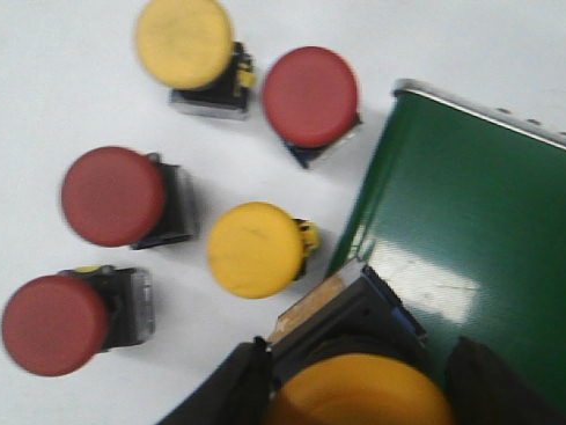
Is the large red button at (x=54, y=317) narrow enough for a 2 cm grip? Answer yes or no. No
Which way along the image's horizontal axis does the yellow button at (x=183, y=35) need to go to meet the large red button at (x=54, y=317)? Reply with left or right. Left
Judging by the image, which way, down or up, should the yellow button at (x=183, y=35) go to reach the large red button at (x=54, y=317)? Down
